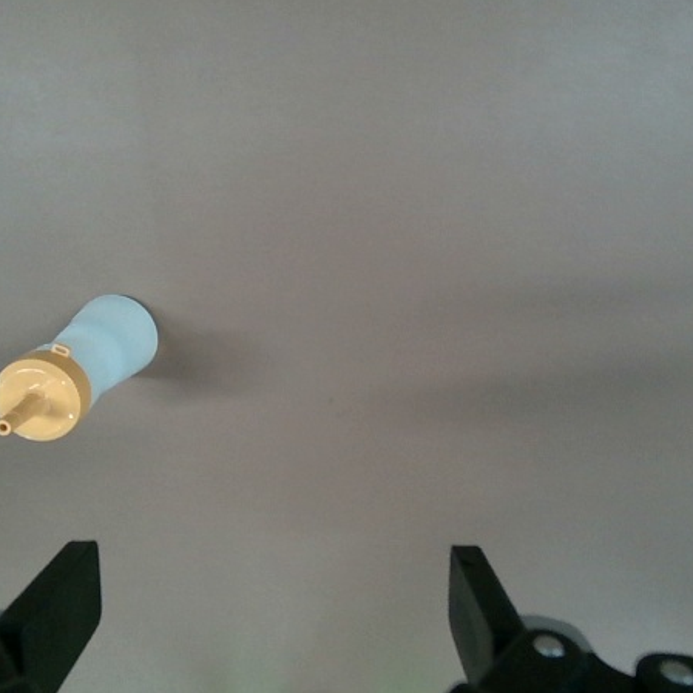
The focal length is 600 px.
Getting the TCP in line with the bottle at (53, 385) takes 14.7 cm left and 1.0 cm up.
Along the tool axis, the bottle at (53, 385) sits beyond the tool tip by 19.8 cm.
